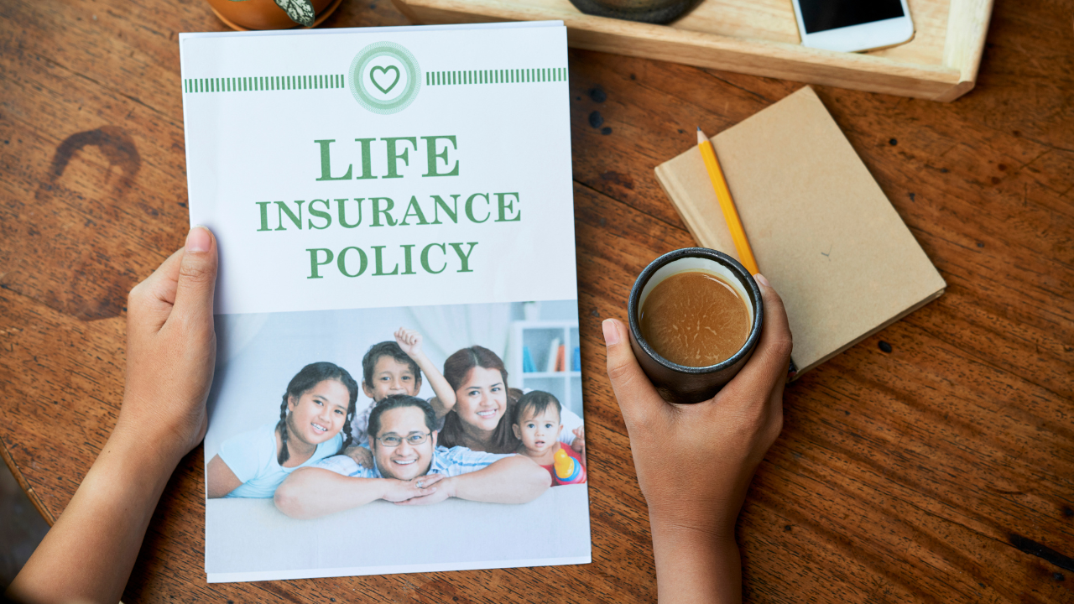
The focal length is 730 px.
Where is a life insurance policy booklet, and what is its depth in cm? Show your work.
Pixel: (377, 258)
Opposite edges: (364, 572), (386, 30)
Apparent size = sqrt((386 - 364)^2 + (572 - 30)^2) = 542 px
Physical size ≈ 31.3 cm
Distance = focal length * physical size / apparent size = 730 * 31.3 / 542 = 42.2 cm
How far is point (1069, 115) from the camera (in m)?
0.437
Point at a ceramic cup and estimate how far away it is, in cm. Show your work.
Pixel: (677, 373)
Opposite edges: (681, 402), (705, 247)
Apparent size = sqrt((705 - 681)^2 + (402 - 247)^2) = 157 px
Physical size ≈ 7.7 cm
Distance = focal length * physical size / apparent size = 730 * 7.7 / 157 = 35.8 cm
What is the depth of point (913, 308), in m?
0.418
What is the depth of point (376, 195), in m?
0.422
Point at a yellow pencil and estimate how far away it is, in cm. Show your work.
Pixel: (726, 203)
Opposite edges: (698, 127), (753, 274)
Apparent size = sqrt((753 - 698)^2 + (274 - 127)^2) = 157 px
Physical size ≈ 9.0 cm
Distance = focal length * physical size / apparent size = 730 * 9.0 / 157 = 41.8 cm
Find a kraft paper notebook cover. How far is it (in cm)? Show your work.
Pixel: (809, 226)
Opposite edges: (723, 131), (894, 320)
Apparent size = sqrt((894 - 723)^2 + (320 - 131)^2) = 255 px
Physical size ≈ 14.8 cm
Distance = focal length * physical size / apparent size = 730 * 14.8 / 255 = 42.4 cm
